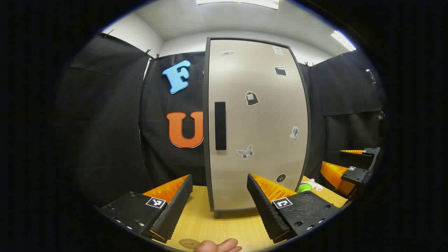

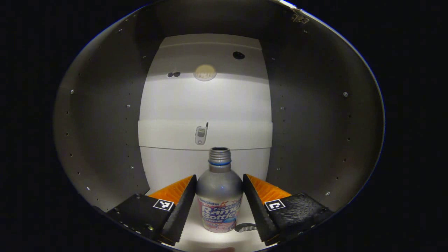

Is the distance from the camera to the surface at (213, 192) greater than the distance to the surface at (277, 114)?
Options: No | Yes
No
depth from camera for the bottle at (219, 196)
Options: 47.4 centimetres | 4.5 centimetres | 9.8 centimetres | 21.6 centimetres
9.8 centimetres
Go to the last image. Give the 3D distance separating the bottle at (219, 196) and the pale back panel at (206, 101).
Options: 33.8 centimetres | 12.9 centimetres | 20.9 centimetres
20.9 centimetres
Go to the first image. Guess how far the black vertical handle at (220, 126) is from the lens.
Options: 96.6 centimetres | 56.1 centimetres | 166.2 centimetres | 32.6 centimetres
32.6 centimetres
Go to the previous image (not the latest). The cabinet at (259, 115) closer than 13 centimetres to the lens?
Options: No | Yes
No
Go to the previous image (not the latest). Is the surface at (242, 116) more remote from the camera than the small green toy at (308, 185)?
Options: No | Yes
No
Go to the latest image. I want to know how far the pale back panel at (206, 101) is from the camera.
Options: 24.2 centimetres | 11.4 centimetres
24.2 centimetres
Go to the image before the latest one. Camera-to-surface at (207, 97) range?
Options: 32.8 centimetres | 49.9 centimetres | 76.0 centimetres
32.8 centimetres
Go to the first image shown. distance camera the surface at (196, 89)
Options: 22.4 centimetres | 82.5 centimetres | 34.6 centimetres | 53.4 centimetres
82.5 centimetres
